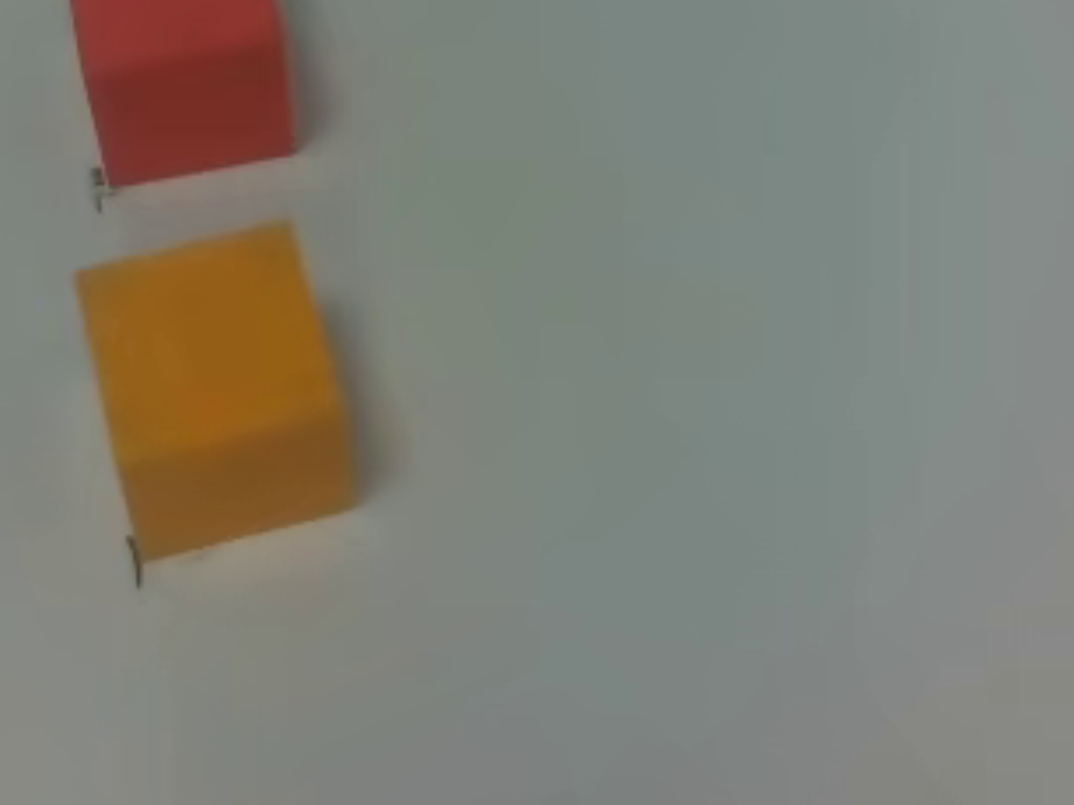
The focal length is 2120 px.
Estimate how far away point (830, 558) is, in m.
0.39
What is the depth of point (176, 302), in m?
0.38
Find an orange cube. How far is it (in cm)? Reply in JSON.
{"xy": [218, 379], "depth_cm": 37.2}
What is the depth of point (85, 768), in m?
0.37
